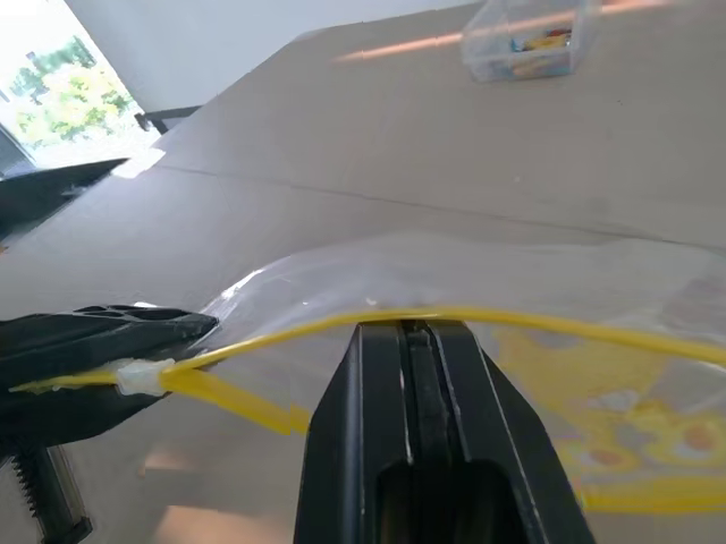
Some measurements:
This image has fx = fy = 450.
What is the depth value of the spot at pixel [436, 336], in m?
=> From the look of it, the spot at pixel [436, 336] is 0.077 m from the camera.
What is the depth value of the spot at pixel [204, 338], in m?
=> From the look of it, the spot at pixel [204, 338] is 0.144 m from the camera.
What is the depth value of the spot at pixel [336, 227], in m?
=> From the look of it, the spot at pixel [336, 227] is 0.315 m from the camera.
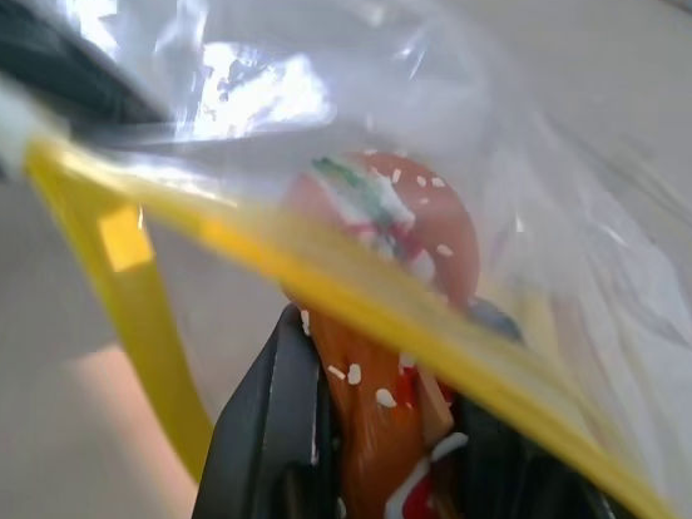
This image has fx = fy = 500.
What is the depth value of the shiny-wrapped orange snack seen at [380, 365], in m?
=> From the look of it, the shiny-wrapped orange snack seen at [380, 365] is 0.066 m from the camera.
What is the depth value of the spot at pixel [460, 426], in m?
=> From the look of it, the spot at pixel [460, 426] is 0.064 m from the camera.
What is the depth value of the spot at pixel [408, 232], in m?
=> From the look of it, the spot at pixel [408, 232] is 0.072 m from the camera.
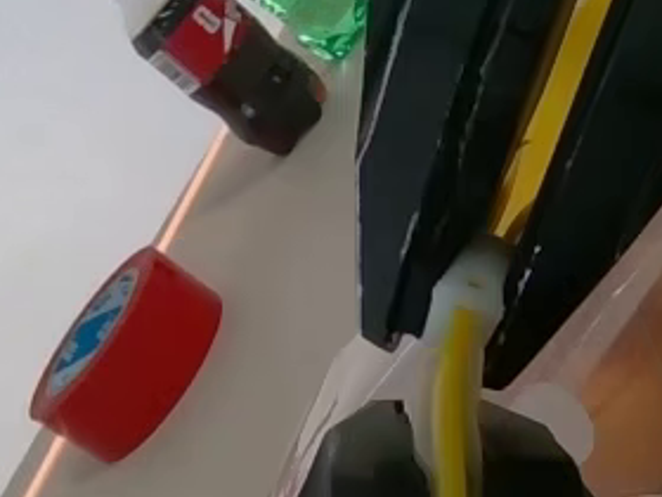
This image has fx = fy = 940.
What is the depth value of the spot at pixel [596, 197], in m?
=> From the look of it, the spot at pixel [596, 197] is 0.074 m from the camera.
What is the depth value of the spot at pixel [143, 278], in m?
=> From the look of it, the spot at pixel [143, 278] is 0.468 m from the camera.
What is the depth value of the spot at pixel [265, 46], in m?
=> From the look of it, the spot at pixel [265, 46] is 0.539 m from the camera.
